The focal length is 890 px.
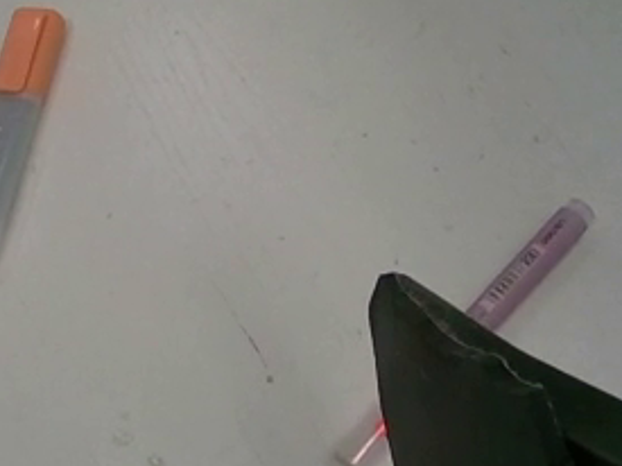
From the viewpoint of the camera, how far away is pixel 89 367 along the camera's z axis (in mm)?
314

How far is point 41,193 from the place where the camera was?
344 mm

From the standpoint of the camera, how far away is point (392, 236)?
32.5cm

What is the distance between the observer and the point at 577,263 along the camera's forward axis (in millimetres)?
316

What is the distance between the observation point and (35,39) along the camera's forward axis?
1.169 ft

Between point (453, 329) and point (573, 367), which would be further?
point (573, 367)

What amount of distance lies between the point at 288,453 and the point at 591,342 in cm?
10.6

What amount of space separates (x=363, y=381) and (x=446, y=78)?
0.123 m

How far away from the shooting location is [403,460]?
0.135 m

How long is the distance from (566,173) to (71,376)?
0.630 ft

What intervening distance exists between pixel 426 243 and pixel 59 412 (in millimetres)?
143

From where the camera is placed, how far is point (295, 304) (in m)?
0.318

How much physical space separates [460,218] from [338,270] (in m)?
0.047

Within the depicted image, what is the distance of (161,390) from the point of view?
1.016ft

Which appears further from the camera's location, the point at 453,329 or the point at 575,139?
the point at 575,139

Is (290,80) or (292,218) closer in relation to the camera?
(292,218)

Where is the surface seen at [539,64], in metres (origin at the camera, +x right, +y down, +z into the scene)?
(0.086, -0.064, 0.347)

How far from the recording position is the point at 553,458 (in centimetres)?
8.1

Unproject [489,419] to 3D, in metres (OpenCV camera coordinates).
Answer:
(0.018, 0.020, 0.097)

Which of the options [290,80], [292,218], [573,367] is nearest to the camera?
[573,367]

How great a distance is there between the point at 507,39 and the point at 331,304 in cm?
12.7

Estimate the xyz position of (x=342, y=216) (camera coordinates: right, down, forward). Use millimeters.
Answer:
(11, -6, 330)

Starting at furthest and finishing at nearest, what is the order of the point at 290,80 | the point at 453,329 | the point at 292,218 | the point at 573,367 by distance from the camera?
1. the point at 290,80
2. the point at 292,218
3. the point at 573,367
4. the point at 453,329
